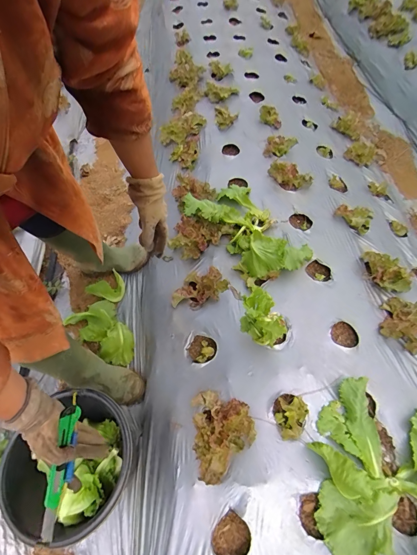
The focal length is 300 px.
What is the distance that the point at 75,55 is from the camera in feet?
0.935

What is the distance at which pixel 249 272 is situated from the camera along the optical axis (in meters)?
0.900

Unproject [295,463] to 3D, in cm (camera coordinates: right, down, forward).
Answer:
(18.4, 39.6, 64.0)

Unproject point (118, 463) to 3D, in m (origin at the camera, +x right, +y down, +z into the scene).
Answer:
(-0.207, 0.429, 0.695)

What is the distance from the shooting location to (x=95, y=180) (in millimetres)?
1388

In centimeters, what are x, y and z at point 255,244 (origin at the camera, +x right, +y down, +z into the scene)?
(13.8, -9.7, 88.1)

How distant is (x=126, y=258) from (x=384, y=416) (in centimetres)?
88.7

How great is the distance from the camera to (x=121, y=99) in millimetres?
391

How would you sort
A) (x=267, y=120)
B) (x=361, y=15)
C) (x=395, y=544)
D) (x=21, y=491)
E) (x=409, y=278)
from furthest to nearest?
(x=361, y=15) > (x=267, y=120) > (x=409, y=278) > (x=21, y=491) > (x=395, y=544)

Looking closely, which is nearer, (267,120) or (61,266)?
(61,266)

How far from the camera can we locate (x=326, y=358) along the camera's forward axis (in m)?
0.775

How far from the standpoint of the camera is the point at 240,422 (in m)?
0.666

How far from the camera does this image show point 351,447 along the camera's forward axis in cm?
64.5

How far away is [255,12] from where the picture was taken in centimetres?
176.9

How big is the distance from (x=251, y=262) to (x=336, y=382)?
1.252 ft

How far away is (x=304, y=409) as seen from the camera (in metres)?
0.687

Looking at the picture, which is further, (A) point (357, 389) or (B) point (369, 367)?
(B) point (369, 367)

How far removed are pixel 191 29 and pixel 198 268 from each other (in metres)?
1.600

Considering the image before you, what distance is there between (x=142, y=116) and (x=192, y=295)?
537mm

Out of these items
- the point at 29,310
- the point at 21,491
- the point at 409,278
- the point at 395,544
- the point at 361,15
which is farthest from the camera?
the point at 361,15

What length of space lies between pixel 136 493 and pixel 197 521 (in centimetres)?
19.6

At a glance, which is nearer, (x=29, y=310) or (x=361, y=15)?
(x=29, y=310)
